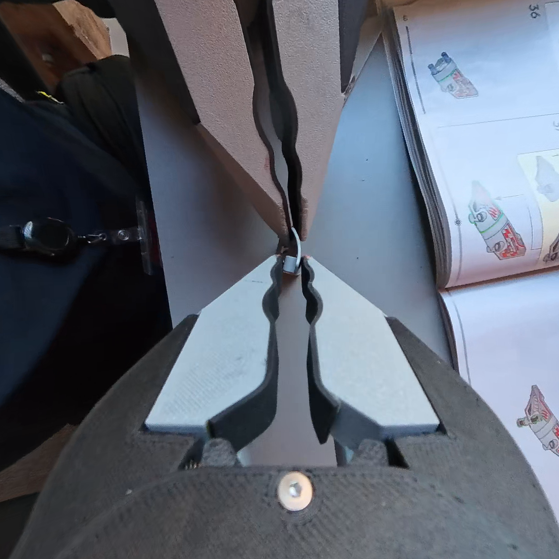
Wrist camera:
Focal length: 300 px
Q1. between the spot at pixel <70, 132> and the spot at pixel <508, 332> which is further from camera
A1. spot at pixel <70, 132>

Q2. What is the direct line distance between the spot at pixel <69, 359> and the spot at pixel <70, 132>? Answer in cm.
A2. 21.4

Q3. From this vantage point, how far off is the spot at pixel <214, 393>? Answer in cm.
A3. 7.1

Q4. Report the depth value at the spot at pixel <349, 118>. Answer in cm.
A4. 19.4

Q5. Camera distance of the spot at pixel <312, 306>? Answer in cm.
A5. 10.9

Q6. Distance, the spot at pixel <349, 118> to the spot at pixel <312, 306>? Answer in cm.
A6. 14.7

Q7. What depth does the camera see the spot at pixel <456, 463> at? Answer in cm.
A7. 5.5

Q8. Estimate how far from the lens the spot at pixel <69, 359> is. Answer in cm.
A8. 25.7

